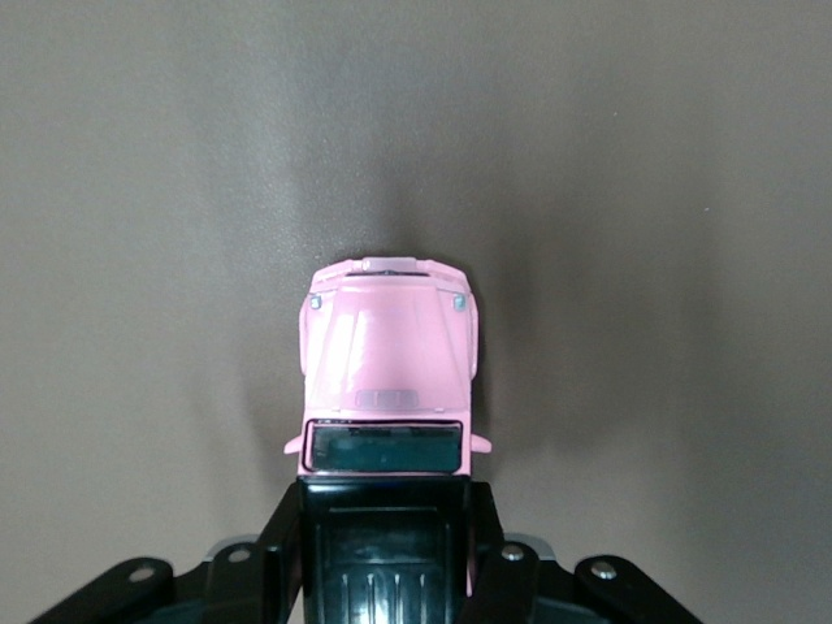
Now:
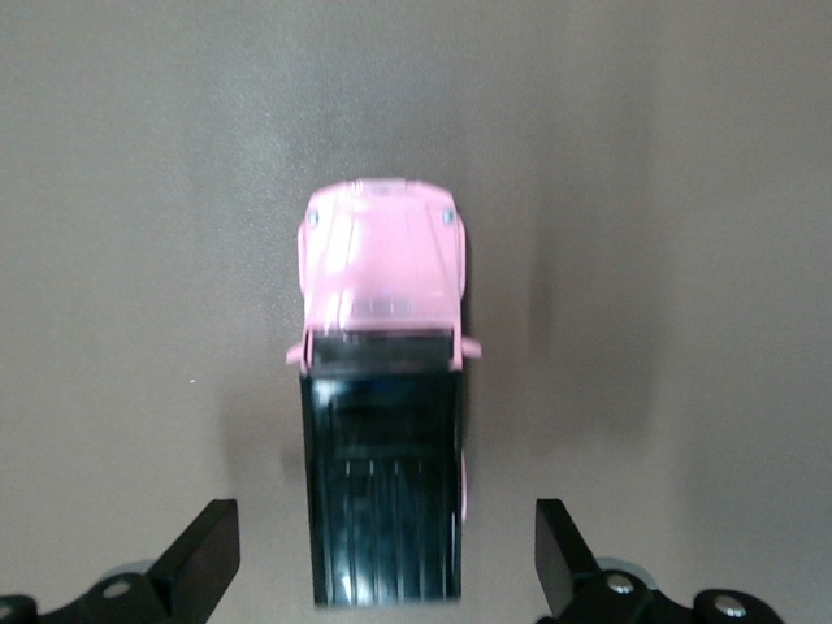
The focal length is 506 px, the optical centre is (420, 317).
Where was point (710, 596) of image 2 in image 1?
on the gripper
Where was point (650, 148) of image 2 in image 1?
out of view
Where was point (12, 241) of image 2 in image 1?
out of view
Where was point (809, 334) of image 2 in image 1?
out of view
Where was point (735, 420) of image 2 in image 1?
out of view
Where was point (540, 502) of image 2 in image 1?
on the gripper
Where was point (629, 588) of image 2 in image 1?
on the gripper
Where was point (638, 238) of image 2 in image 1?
out of view
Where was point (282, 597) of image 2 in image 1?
out of view
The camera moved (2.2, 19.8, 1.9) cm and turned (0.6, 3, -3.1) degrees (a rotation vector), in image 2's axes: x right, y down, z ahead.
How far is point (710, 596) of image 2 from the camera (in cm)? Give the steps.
Match in image 1: it moves with the camera, so can't triangulate
Estimated depth ≈ 9.8 cm
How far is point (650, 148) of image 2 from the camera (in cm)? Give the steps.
Match in image 1: out of view, so can't triangulate
Estimated depth ≈ 17.0 cm
